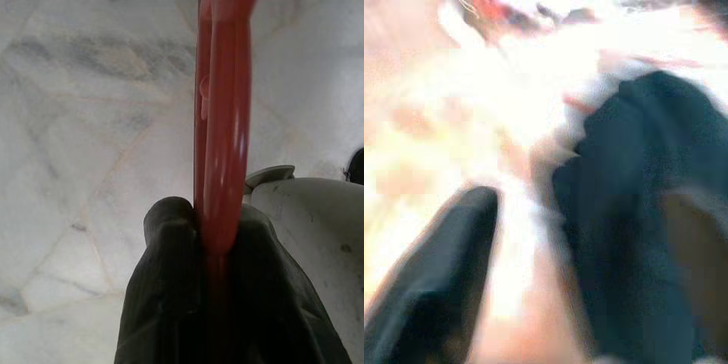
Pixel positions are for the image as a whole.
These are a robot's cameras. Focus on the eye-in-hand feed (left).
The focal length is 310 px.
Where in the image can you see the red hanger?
(220,136)

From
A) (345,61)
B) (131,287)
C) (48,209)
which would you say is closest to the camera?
(131,287)

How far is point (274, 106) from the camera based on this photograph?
1.982ft

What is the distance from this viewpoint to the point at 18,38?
0.617m

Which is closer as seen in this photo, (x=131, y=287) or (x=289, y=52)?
(x=131, y=287)

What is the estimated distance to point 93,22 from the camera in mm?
602

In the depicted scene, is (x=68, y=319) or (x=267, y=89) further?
(x=68, y=319)

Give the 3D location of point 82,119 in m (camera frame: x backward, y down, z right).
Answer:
(-0.634, -0.127, -0.203)

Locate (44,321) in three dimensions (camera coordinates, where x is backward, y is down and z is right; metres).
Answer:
(-0.703, 0.320, -0.316)

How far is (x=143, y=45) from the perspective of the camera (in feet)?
1.974

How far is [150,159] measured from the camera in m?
0.638

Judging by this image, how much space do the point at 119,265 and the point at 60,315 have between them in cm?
18.6

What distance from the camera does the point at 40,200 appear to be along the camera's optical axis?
0.666 m

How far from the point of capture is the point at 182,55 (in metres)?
0.600

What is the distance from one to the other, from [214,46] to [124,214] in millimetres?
620

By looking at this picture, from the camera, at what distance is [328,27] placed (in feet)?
1.901

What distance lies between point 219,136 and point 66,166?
643 mm

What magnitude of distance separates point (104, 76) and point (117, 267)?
40.5cm
